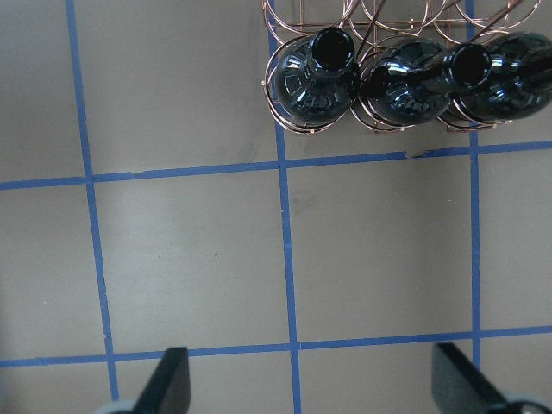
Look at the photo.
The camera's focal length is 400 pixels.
Work out how far the gripper fingertips are from the bottle at column 316, row 77. Roughly is fine.

About 223 millimetres.

